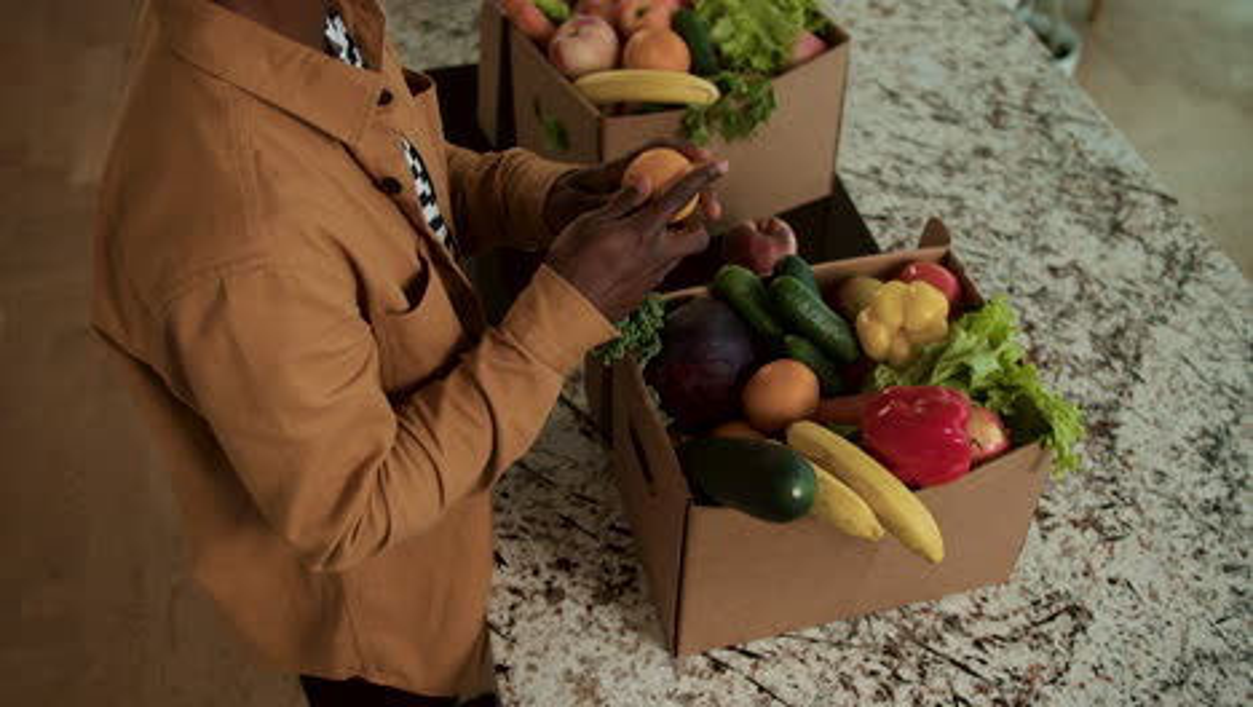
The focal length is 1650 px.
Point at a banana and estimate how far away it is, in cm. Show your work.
Position in the image: (871, 486)
Endpoints: (793, 424), (943, 550)
Span in pixels = √((943 - 793)² + (550 - 424)²) = 196 px
True span ≈ 16.9 cm
Distance from the camera = focal length · true span / span in pixels = 1650 · 16.9 / 196 = 142.3 cm
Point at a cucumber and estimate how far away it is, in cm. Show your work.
Position in the image: (750, 478)
Endpoints: (676, 451), (815, 496)
Span in pixels = √((815 - 676)² + (496 - 451)²) = 146 px
True span ≈ 12.4 cm
Distance from the camera = focal length · true span / span in pixels = 1650 · 12.4 / 146 = 140.1 cm
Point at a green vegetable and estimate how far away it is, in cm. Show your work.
Position in the image: (997, 381)
Endpoints: (930, 344), (1082, 437)
Span in pixels = √((1082 - 930)² + (437 - 344)²) = 178 px
True span ≈ 16.4 cm
Distance from the camera = focal length · true span / span in pixels = 1650 · 16.4 / 178 = 152.0 cm
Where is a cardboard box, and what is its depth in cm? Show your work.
Position in the image: (804, 553)
Endpoints: (638, 542), (1040, 494)
Span in pixels = √((1040 - 638)² + (542 - 494)²) = 405 px
True span ≈ 36.5 cm
Distance from the camera = focal length · true span / span in pixels = 1650 · 36.5 / 405 = 148.7 cm
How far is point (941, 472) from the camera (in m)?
1.438
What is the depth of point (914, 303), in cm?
157.1
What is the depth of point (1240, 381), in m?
1.804
